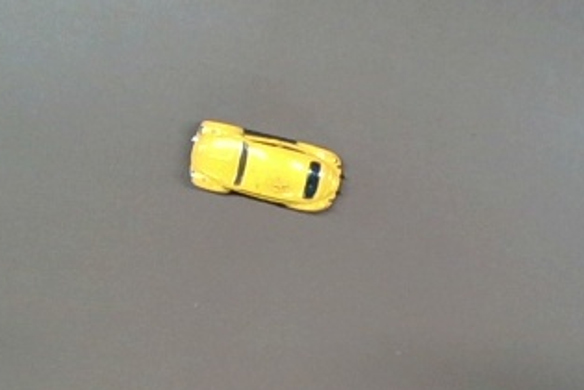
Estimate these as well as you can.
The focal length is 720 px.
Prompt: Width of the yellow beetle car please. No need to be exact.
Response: From the image, the width of the yellow beetle car is estimated at 4 centimeters.

